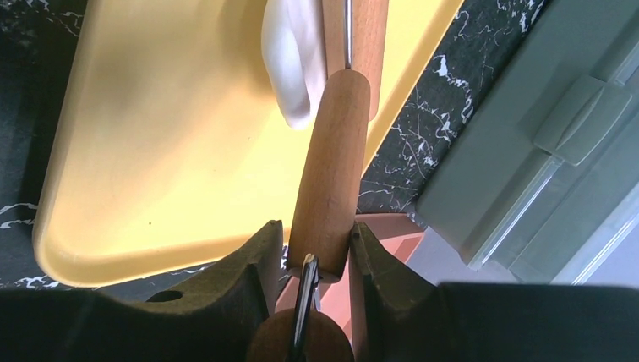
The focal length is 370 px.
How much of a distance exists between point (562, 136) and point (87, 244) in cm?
44.3

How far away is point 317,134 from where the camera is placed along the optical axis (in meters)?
0.14

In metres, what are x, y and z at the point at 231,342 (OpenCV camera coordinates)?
(-0.016, 0.029, 0.065)

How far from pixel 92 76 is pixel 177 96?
3.4 cm

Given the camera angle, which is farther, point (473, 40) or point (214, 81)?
point (473, 40)

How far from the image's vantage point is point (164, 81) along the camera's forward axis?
0.15 meters

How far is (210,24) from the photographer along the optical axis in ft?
0.50

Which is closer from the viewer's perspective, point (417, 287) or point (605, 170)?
point (417, 287)

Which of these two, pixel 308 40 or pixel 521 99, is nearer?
pixel 308 40

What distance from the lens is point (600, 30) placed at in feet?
1.27

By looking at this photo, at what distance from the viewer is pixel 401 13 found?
0.24m

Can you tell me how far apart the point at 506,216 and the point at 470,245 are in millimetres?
57

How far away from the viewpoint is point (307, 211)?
0.13 metres

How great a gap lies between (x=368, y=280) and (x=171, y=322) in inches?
1.84

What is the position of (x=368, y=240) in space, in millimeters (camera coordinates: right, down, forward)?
(15, 19, 115)

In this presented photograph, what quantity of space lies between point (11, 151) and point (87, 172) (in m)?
0.03

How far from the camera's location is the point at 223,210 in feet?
0.74

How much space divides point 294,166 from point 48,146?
0.14 m

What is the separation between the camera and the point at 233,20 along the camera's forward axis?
15.7 centimetres

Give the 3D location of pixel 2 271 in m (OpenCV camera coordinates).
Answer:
(-0.131, 0.037, 0.154)

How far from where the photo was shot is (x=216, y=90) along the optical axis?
0.17 metres

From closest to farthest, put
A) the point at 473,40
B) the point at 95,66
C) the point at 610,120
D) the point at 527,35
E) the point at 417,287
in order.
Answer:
the point at 417,287 → the point at 95,66 → the point at 473,40 → the point at 610,120 → the point at 527,35

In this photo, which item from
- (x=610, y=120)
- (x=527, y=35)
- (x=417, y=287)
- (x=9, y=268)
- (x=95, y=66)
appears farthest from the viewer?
(x=527, y=35)
